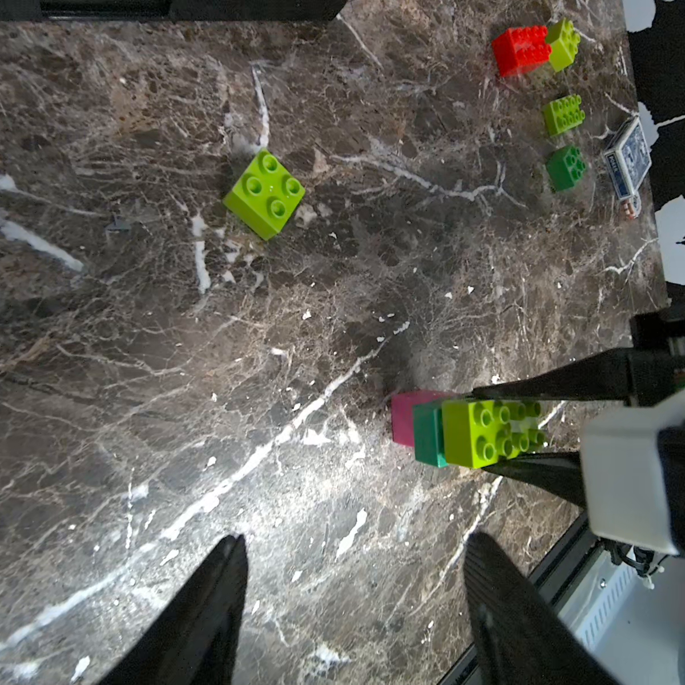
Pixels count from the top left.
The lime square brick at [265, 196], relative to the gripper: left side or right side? left
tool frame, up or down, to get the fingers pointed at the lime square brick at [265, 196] up
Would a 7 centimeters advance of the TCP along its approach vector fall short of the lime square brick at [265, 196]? yep
